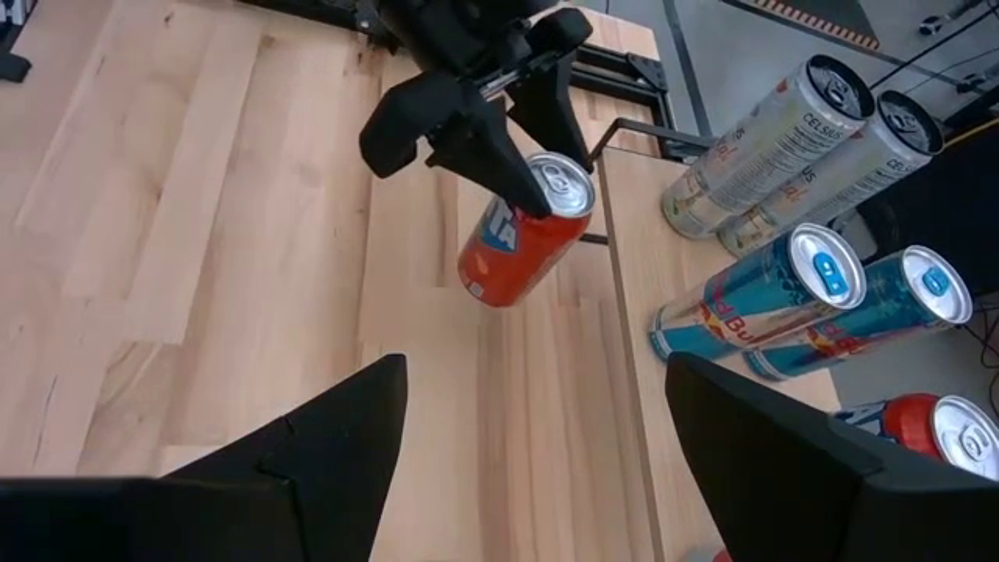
Query: width check, the white canned beverage @ [814, 111] vs 1 in: is it wider
Format: JSON
Result: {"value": true}
Query: Which of the two, the white canned beverage @ [814, 111] or the silver can @ [965, 434], is further from the camera? Format: JSON
Result: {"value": "white canned beverage"}
